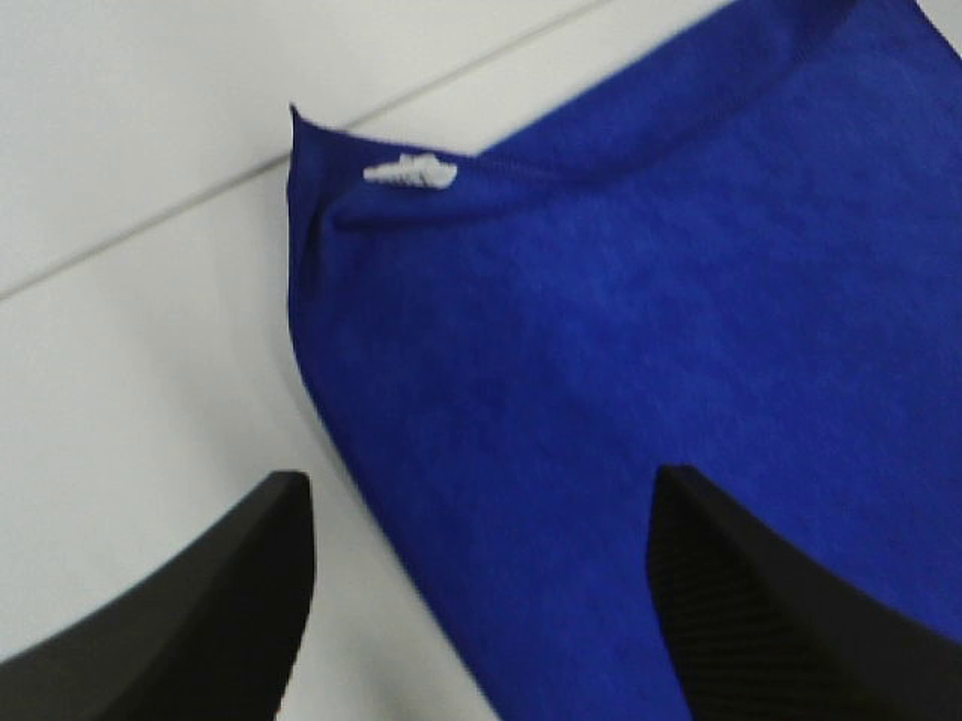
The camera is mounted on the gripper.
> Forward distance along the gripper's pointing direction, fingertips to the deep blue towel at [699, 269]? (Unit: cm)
20.0 cm.
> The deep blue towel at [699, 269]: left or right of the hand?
I'd say right.
